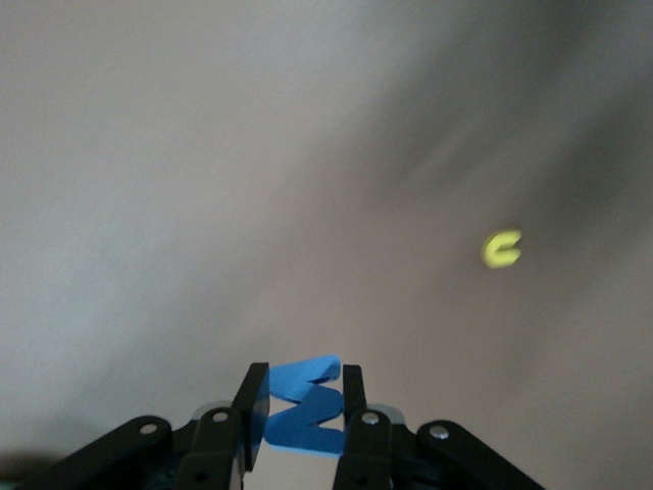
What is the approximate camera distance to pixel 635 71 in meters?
0.28

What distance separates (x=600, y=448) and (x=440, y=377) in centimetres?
18.9

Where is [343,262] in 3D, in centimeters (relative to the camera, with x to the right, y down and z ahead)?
(1.0, 1.0, 29.1)

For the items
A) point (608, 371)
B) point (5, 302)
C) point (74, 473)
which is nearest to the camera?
point (74, 473)

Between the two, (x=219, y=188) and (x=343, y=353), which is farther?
(x=343, y=353)

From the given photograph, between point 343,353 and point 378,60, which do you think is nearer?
point 378,60

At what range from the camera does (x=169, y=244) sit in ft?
0.89

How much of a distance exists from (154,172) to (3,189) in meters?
0.10

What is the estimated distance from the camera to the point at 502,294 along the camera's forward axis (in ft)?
1.03

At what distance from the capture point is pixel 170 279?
28.0 cm

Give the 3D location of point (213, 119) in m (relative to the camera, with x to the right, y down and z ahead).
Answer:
(-0.075, -0.083, 0.253)

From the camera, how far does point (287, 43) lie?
0.25 m

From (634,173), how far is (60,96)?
0.40m

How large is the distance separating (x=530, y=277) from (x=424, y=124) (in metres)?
0.15

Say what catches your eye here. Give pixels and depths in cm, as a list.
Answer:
- blue letter (303, 405): 14.5 cm
- yellow letter (500, 248): 29.7 cm

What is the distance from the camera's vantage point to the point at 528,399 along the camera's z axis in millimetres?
346

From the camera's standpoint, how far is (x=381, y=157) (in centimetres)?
27.3

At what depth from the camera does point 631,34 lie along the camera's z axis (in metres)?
0.27
